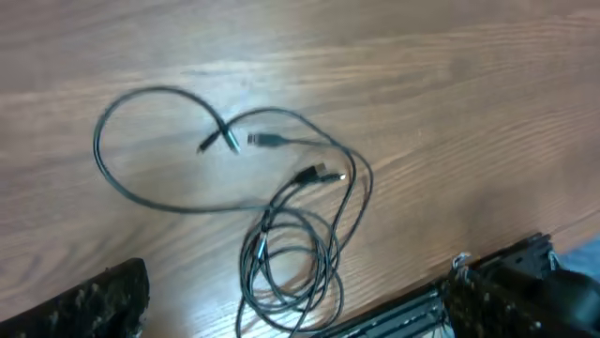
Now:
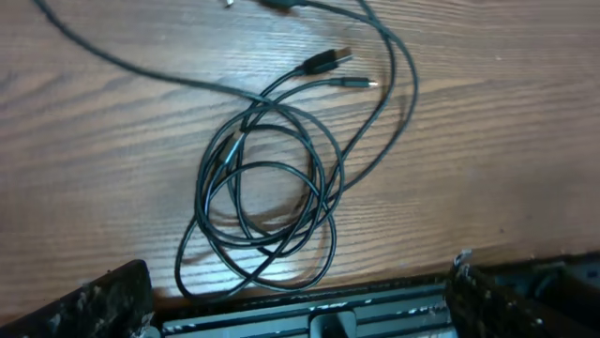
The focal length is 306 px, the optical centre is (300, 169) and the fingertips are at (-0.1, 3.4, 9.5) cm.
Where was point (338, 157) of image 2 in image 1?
[330, 230]
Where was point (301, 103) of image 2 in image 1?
[298, 201]
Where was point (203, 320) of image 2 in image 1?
out of view
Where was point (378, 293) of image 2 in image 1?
[380, 315]
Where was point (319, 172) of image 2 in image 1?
[320, 243]
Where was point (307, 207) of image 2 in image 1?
[319, 270]
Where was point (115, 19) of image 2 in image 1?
[166, 181]
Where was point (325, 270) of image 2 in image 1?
[340, 310]
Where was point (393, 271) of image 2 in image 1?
[386, 297]
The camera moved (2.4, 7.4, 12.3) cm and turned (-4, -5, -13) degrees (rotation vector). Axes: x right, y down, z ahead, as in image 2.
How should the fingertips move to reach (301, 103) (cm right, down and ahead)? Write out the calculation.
Match in image 1: (298, 201)
Lens distortion: small
With the camera's turn undone = (298, 201) rotated by (4, 5, 13) degrees = (320, 181)
Disparity in y = 181 − 103 = 78 px
Pixels from centre = 181 − 169 = 12 px
Depth = (focal length × move down − pixels from centre × move ahead) ÷ disparity = (306 × 7.4 − 12 × 12.3) ÷ 78 = (2264.4 − 147.6) ÷ 78 = 2116.8 ÷ 78 = 27.1 cm
Right of the camera = (x − centre x) × depth ÷ focal length = (301 − 300) × 27.1 ÷ 306 = 0.1 cm
Down from the camera = (y − centre y) × depth ÷ focal length = (103 − 169) × 27.1 ÷ 306 = -5.8 cm
Offset = (right, down, depth) − fingertips = (0.1, -5.8, 27.1) − (-0.1, 3.4, 9.5) = (0.2, -9.2, 17.6) cm
Between the fingers? no
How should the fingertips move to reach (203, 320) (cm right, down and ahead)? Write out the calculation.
Match in image 1: out of view, so can't triangulate
Estimated depth ≈ 27.0 cm
Right of the camera = (x − centre x) × depth ÷ focal length = (203 − 300) × 27.0 ÷ 306 = -8.6 cm
Down from the camera = (y − centre y) × depth ÷ focal length = (320 − 169) × 27.0 ÷ 306 = 13.3 cm
Offset = (right, down, depth) − fingertips = (-8.6, 13.3, 27.0) − (-0.1, 3.4, 9.5) = (-8.5, 9.9, 17.5) cm
Between the fingers? no
